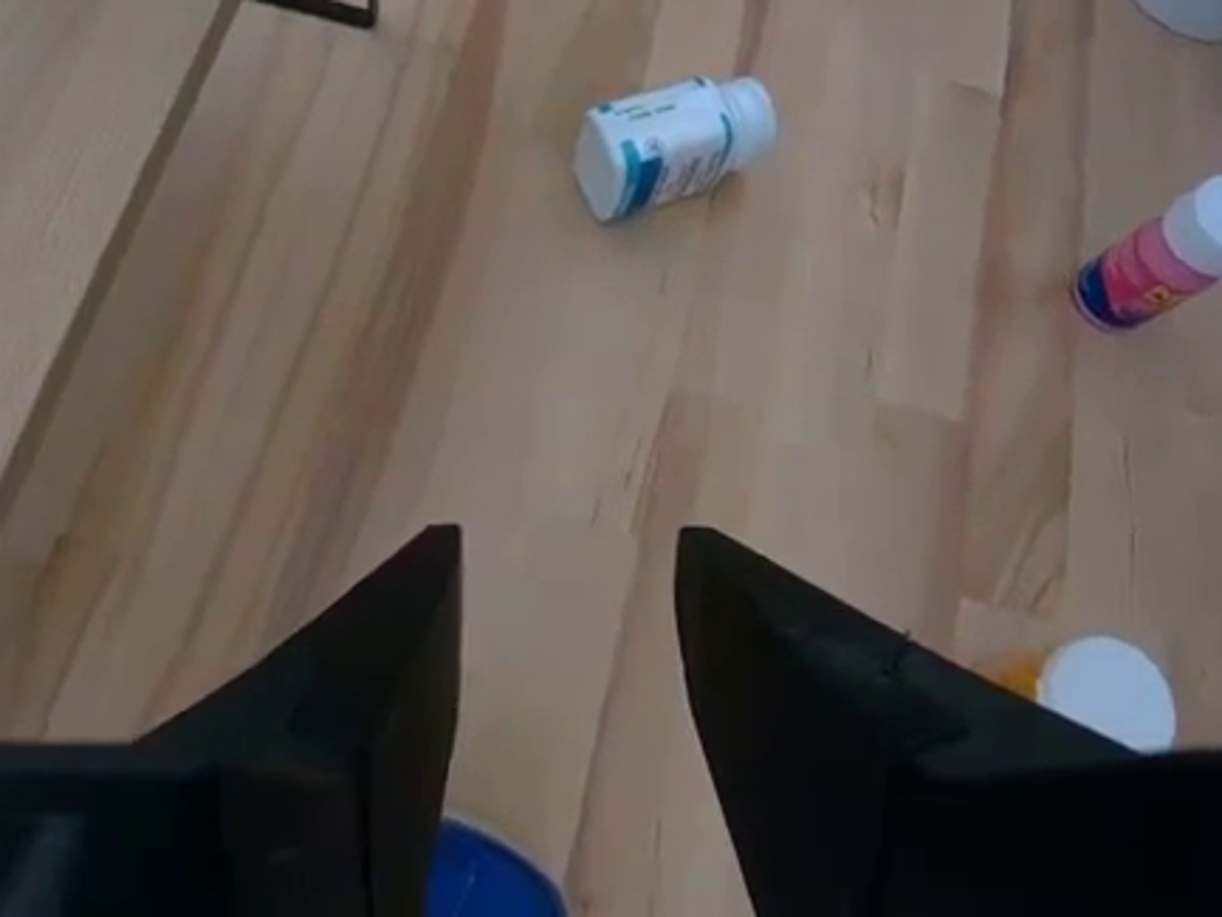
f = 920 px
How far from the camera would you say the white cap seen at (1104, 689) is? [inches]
12.3 inches
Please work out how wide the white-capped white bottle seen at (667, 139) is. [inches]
1.9 inches
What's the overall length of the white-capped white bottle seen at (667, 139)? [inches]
3.6 inches
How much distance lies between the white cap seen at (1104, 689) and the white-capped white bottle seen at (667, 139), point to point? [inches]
10.4 inches
